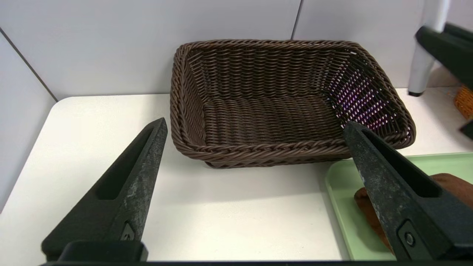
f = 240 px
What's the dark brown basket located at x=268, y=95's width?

18.7 cm

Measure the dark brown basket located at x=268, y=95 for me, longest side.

29.5 cm

